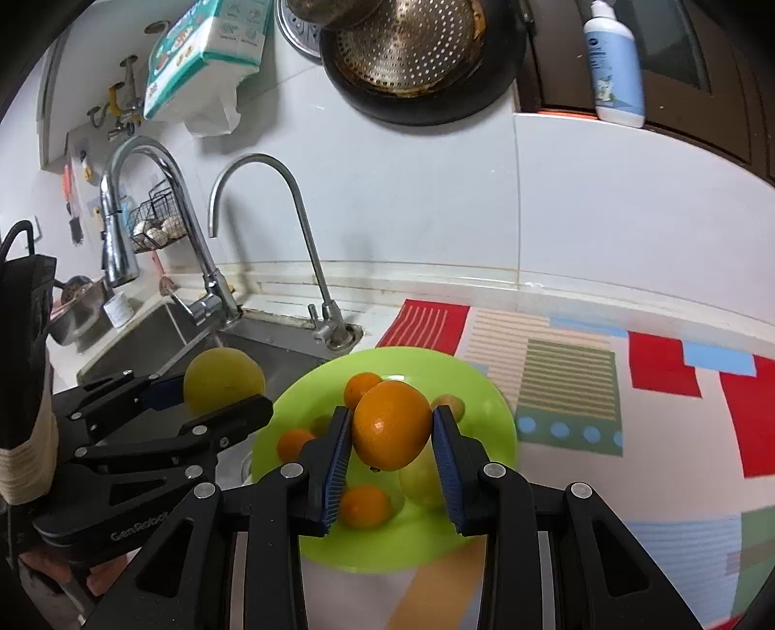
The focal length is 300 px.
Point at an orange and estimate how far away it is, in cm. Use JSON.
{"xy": [391, 423], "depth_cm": 10.7}
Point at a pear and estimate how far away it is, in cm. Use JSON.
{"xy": [223, 380], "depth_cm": 14.1}
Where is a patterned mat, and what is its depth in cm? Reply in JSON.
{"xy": [606, 377], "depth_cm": 25.2}
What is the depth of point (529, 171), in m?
0.260
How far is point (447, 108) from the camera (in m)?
0.236
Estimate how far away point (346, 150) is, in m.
0.332
